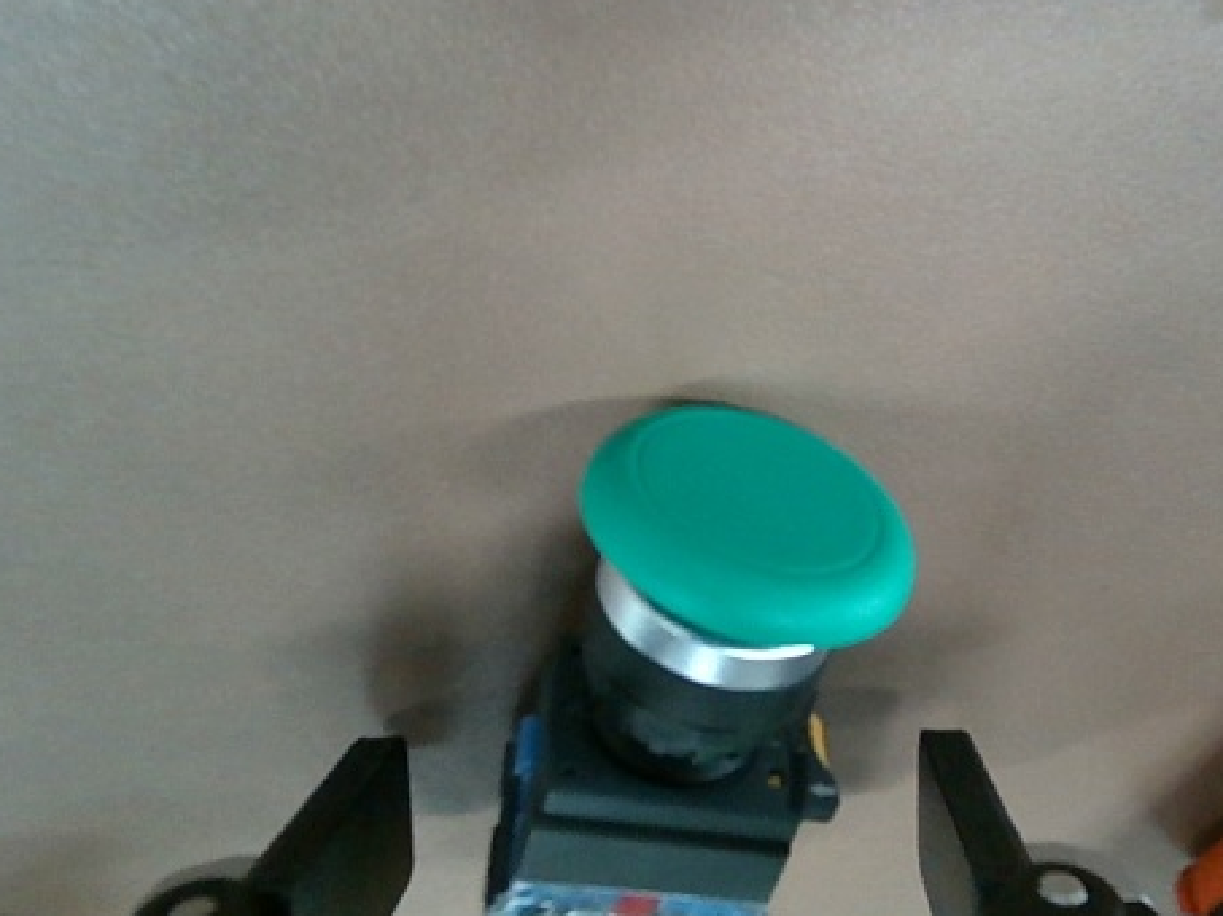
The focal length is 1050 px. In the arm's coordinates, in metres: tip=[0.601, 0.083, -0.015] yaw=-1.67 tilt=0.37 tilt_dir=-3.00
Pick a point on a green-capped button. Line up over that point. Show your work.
Green-capped button: at (720, 650)
Going straight down, the gripper lands at: (667, 769)
Error right in the picture ≈ 0.006 m
Error up in the picture ≈ 0.052 m
Picture right, in the arm's axes = (cos(yaw), sin(yaw)) = (cos(-1.67), sin(-1.67)) = (-0.099, -0.995)
Picture up, in the arm's axes = (-sin(yaw), cos(yaw)) = (0.995, -0.099)
Move = error right × picture right + error up × picture up = 0.006 × (-0.099, -0.995) + 0.052 × (0.995, -0.099) = (0.051, -0.011) m
Target = tip + move = (0.601, 0.083) + (0.051, -0.011) = (0.652, 0.072) m
Length of the move = √(0.051² + (-0.011)²) = 0.052 m
Lined up to begin with (within 0.02 m)? 0.052 ≥ 0.02, so no
